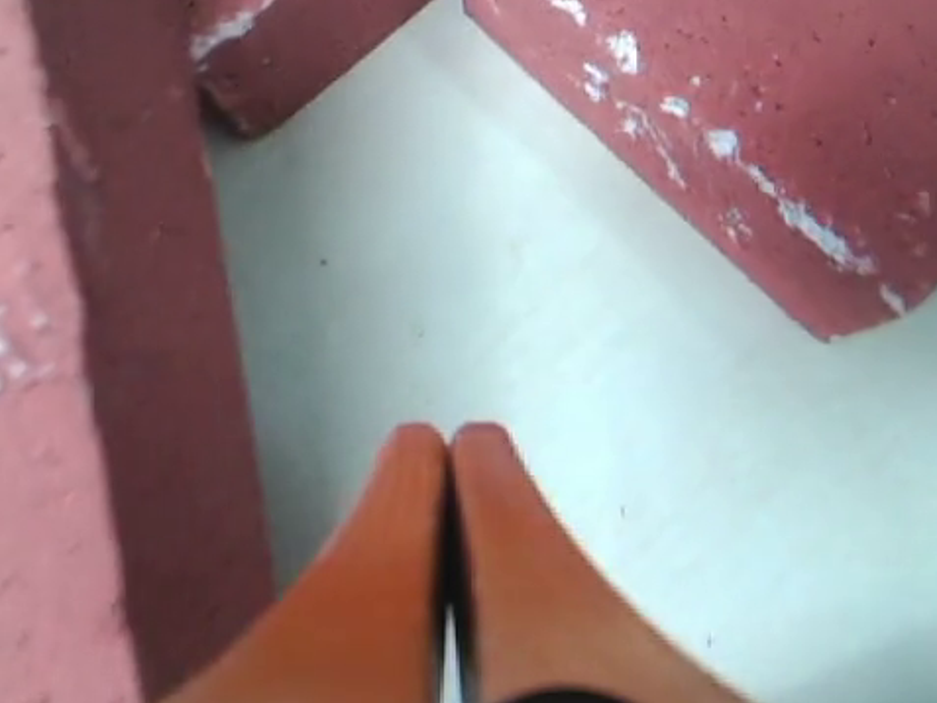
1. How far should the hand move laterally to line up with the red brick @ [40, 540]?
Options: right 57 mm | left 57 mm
left 57 mm
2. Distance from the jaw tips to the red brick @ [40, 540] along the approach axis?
11 mm.
